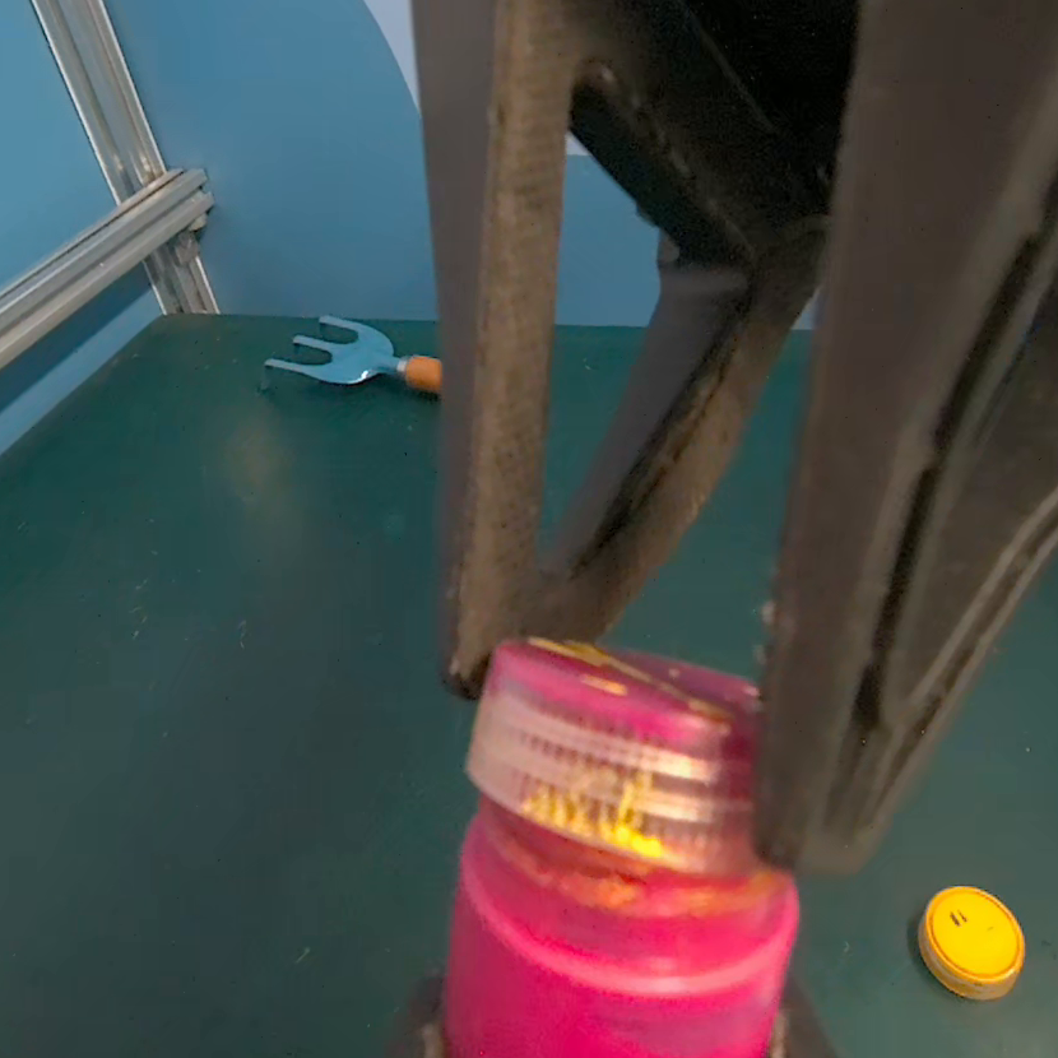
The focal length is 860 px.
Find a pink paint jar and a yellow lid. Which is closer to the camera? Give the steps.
Pink paint jar: pixel (621, 942), depth ~ 7.3 cm
Yellow lid: pixel (969, 932), depth ~ 29.9 cm
Compare the depths: 7.3 < 29.9
Closer: pink paint jar
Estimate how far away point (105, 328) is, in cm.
64.5
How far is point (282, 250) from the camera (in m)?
0.700
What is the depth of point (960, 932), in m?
0.299
